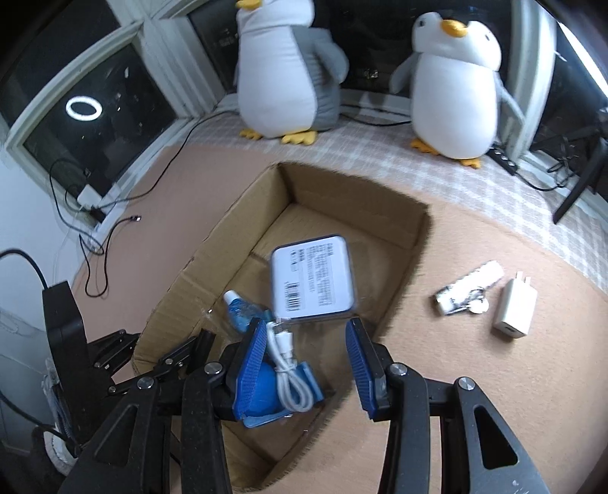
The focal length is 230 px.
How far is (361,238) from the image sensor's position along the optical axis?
229mm

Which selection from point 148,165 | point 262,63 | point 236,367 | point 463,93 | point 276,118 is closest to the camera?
point 236,367

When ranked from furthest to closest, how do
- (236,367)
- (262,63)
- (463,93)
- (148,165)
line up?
1. (148,165)
2. (262,63)
3. (463,93)
4. (236,367)

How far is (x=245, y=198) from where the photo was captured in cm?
21.9

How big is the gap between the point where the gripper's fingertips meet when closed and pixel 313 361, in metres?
0.078

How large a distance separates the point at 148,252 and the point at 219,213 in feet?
0.467

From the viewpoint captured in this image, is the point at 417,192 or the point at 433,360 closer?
the point at 433,360

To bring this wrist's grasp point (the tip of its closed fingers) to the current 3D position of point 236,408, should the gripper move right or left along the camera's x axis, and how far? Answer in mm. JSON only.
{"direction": "left", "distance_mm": 23}

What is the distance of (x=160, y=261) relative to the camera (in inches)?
11.69

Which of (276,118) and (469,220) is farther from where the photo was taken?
(276,118)

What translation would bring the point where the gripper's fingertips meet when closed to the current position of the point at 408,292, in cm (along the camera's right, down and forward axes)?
(6.4, -1.8, 0.8)

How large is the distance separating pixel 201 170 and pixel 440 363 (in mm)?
446

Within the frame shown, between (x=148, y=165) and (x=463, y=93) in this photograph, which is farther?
(x=148, y=165)

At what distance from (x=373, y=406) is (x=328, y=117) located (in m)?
0.364

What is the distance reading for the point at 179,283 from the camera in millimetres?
194

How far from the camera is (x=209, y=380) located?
0.224 feet

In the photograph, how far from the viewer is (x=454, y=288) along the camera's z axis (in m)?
0.181

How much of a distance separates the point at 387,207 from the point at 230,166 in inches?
10.77

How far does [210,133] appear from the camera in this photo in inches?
17.38

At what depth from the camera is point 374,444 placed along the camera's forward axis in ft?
0.489

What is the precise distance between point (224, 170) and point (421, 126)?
1.004ft

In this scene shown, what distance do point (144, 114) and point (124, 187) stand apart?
8.20 inches

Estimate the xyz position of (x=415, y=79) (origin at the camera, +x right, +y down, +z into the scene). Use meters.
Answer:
(0.136, -0.228, 0.199)

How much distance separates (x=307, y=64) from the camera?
0.781 ft

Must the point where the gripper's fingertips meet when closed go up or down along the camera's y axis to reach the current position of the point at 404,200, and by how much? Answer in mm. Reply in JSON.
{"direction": "up", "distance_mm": 87}

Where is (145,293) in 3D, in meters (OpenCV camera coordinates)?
(-0.229, 0.042, 0.279)

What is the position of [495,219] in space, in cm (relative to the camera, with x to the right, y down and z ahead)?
(22.5, -5.3, 20.7)
